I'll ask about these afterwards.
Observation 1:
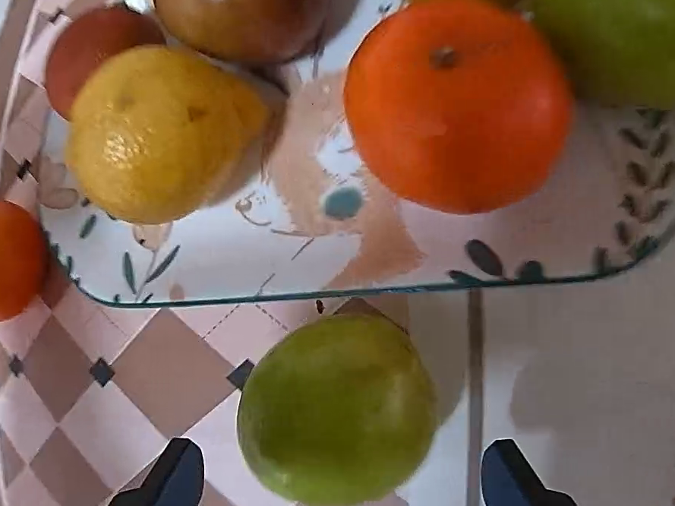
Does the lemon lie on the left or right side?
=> Left.
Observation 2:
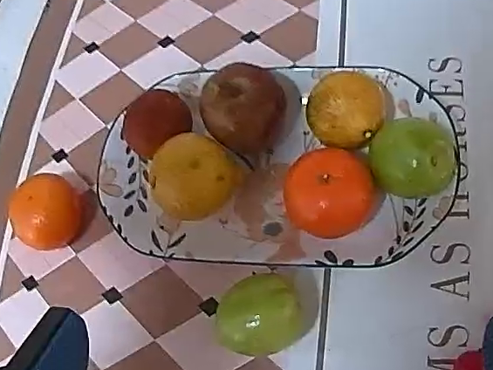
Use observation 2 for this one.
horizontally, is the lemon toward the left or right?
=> Right.
